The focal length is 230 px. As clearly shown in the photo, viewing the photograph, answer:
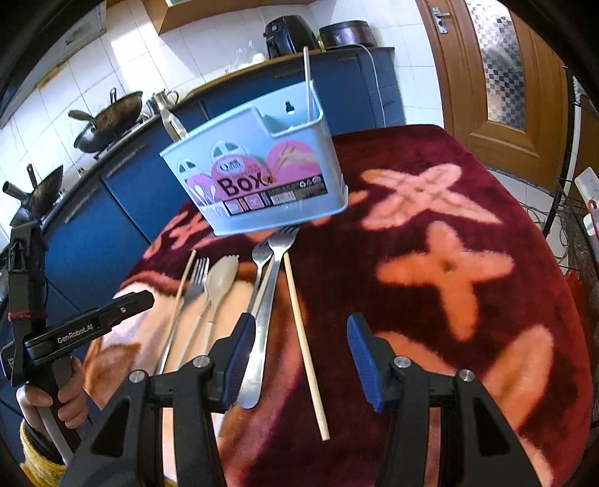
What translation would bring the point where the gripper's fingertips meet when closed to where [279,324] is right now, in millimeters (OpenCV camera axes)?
(-16, 12, 37)

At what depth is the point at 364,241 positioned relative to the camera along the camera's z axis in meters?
0.196

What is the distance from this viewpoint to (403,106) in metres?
1.167

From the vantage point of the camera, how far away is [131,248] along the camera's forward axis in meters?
0.590

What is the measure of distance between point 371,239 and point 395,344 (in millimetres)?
97

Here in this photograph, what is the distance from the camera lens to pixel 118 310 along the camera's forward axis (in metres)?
0.153

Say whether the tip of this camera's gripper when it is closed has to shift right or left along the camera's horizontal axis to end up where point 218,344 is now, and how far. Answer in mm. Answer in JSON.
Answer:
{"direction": "left", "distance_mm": 36}

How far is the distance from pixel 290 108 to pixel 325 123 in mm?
52

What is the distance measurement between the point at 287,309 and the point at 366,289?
6.1cm

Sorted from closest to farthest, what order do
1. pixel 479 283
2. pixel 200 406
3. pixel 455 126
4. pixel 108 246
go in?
pixel 200 406 < pixel 479 283 < pixel 108 246 < pixel 455 126

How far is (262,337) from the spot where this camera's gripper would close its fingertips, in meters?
0.047

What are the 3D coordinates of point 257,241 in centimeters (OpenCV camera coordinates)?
(-4.7, -2.0, 25.1)

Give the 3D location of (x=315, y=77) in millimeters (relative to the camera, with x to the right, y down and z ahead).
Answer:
(66, -764, 738)

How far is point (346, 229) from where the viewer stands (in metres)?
0.216

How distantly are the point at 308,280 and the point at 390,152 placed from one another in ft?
0.853

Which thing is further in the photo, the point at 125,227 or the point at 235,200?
the point at 125,227

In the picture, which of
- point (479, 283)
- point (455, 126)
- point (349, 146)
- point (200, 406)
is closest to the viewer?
point (200, 406)

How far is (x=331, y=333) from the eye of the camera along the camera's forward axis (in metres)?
0.147

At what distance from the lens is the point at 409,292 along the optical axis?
0.146 meters

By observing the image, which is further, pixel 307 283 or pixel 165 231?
pixel 165 231

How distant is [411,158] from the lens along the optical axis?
0.916 ft

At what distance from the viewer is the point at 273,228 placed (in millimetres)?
265

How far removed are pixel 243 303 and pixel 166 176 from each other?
1.992 feet

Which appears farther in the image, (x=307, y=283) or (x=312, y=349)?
(x=307, y=283)

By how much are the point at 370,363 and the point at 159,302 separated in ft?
0.823

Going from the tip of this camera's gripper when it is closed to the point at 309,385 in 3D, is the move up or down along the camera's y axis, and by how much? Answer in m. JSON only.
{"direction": "down", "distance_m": 0.040}

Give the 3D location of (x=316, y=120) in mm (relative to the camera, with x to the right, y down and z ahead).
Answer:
(15, -126, 181)
